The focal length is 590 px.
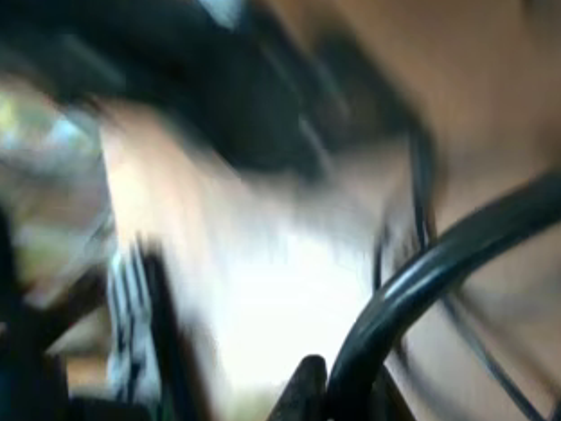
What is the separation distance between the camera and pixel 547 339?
251mm

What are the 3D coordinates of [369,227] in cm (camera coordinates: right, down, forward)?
(5.6, 1.0, 35.9)

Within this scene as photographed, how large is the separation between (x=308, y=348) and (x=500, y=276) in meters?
0.145

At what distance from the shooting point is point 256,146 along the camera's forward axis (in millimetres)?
207

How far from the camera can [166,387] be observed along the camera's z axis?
1.485 ft

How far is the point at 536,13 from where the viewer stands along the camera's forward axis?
294 millimetres

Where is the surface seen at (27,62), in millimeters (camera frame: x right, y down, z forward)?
(-82, -49, 201)

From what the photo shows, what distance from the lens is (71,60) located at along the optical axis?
0.657 feet

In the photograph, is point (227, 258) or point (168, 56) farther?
point (227, 258)

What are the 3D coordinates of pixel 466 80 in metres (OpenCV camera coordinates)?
(0.107, -0.075, 0.323)

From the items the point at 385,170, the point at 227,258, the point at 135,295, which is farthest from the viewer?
the point at 135,295

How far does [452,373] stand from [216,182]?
0.300m

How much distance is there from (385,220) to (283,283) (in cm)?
10.0

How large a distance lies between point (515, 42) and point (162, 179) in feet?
1.343

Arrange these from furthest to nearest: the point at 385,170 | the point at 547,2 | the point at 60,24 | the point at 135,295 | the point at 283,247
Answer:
the point at 135,295
the point at 283,247
the point at 385,170
the point at 547,2
the point at 60,24

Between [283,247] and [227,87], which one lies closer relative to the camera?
[227,87]

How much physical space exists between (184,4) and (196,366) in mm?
337

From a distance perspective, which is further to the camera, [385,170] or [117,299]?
[117,299]

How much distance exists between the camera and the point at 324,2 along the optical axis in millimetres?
461

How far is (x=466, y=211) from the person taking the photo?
0.302 meters

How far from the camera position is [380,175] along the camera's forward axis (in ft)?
1.185

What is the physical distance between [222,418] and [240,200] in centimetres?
16.6

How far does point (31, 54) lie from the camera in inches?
7.82
